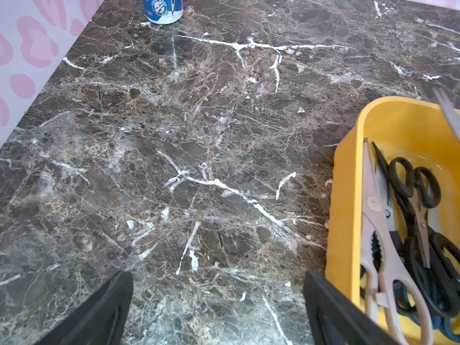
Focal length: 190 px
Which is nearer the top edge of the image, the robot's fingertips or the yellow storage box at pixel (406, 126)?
the yellow storage box at pixel (406, 126)

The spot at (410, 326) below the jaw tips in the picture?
yes

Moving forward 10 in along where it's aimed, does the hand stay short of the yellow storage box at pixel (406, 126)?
no

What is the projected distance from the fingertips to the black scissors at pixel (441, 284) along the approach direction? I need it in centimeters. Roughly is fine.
6 cm

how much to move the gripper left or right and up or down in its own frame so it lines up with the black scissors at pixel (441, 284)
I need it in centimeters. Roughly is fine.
right 21 cm; down 8 cm

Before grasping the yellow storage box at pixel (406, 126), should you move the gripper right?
yes

